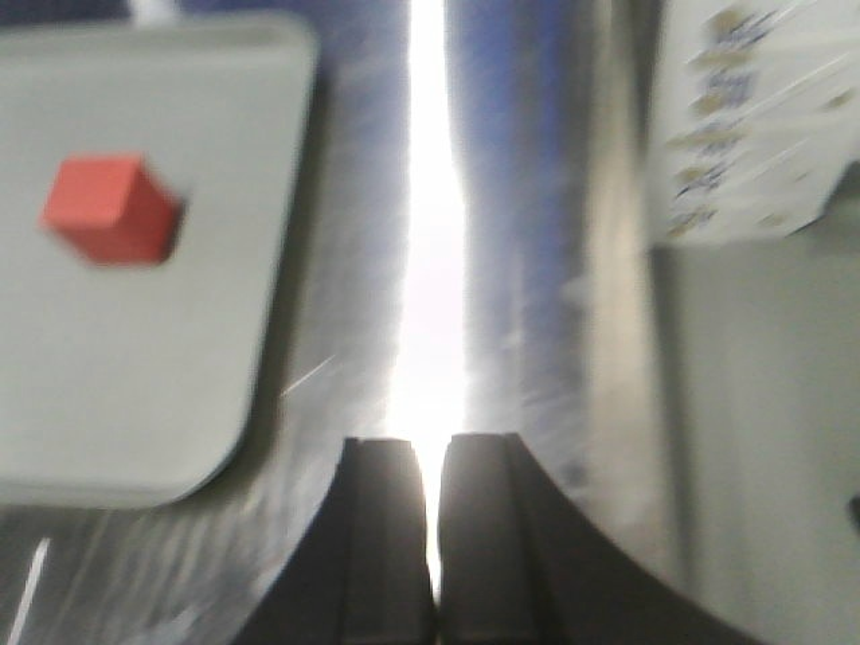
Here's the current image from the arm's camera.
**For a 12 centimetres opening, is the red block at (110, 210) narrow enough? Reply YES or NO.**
YES.

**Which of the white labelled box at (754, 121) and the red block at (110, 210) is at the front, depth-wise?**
In the depth comparison of the white labelled box at (754, 121) and the red block at (110, 210), the closer one is the red block.

